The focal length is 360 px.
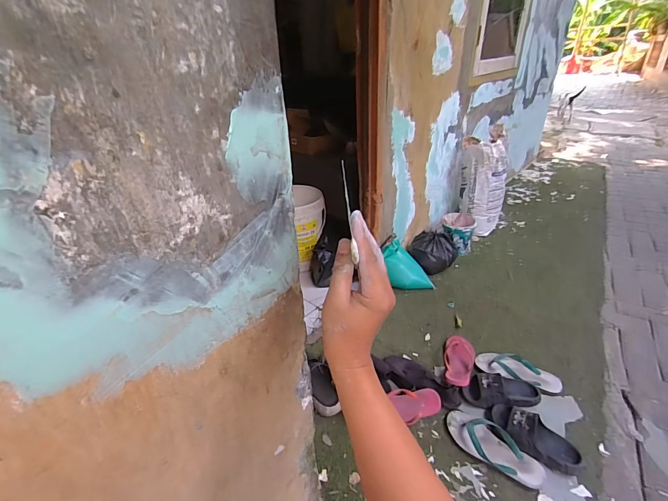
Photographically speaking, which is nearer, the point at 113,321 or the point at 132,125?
the point at 132,125

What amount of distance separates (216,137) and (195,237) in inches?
3.73

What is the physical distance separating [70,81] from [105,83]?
0.02 m

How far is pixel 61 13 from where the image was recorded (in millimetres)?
219

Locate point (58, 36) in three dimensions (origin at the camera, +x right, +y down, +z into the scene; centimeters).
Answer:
(-17.2, -13.4, 22.2)

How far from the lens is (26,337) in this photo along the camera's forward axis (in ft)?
0.85

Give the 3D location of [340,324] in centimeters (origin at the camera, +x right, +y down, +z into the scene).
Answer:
(0.6, 7.6, 36.2)

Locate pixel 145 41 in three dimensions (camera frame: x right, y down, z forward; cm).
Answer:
(-13.7, -15.2, 25.8)

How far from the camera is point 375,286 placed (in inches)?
14.17

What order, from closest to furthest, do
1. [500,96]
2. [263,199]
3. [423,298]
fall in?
1. [263,199]
2. [423,298]
3. [500,96]

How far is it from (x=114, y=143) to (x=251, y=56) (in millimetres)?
144

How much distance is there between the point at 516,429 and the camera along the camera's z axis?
950 millimetres

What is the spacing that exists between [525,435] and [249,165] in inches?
39.62

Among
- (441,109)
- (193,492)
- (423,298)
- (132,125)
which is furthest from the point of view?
(441,109)

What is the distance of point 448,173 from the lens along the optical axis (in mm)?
1988

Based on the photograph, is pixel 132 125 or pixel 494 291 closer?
pixel 132 125

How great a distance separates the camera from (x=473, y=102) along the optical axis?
2.00m

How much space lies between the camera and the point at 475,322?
1375 mm

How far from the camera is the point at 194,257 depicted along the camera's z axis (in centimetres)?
34.6

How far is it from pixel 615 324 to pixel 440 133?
1116mm

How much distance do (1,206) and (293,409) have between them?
47.3 cm

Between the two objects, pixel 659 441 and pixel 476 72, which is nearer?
pixel 659 441

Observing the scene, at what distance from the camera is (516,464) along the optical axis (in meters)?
0.91
